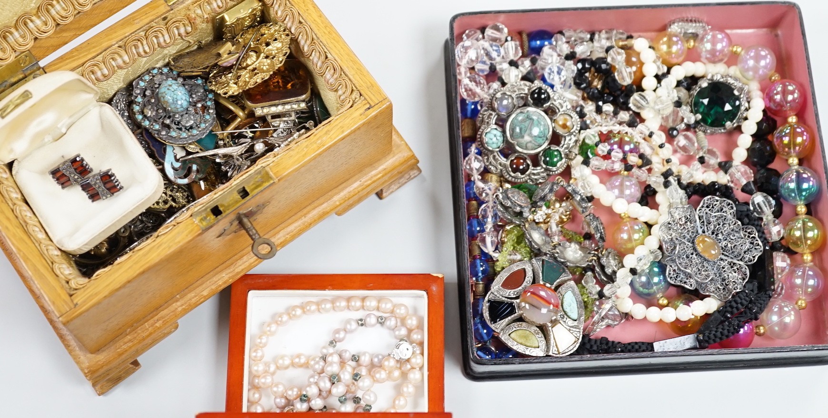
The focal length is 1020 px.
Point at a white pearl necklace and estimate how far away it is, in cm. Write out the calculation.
Position in the image: (340, 363)
Opposite edges: (251, 381), (423, 341)
Span in pixels = √((423 - 251)² + (381 - 341)²) = 177 px
Actual span ≈ 11.1 cm
Depth = focal length × actual span / span in pixels = 1020 × 11.1 / 177 = 64.0 cm
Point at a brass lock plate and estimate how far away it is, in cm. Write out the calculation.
Position in the image: (233, 199)
Opposite edges: (195, 223), (271, 174)
Span in pixels = √((271 - 195)² + (223 - 174)²) = 90 px
Actual span ≈ 5.0 cm
Depth = focal length × actual span / span in pixels = 1020 × 5.0 / 90 = 56.7 cm
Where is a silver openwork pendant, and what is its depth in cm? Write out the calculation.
Position in the image: (709, 247)
Opposite edges: (672, 208), (743, 285)
Span in pixels = √((743 - 672)² + (285 - 208)²) = 105 px
Actual span ≈ 6.7 cm
Depth = focal length × actual span / span in pixels = 1020 × 6.7 / 105 = 65.1 cm
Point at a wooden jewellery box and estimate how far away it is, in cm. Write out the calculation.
Position in the image: (320, 326)
Opposite edges: (230, 334), (441, 331)
Span in pixels = √((441 - 230)² + (334 - 331)²) = 211 px
Actual span ≈ 13.4 cm
Depth = focal length × actual span / span in pixels = 1020 × 13.4 / 211 = 64.8 cm
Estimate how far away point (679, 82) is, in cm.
69.4
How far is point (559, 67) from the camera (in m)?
0.681
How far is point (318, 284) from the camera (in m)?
0.646
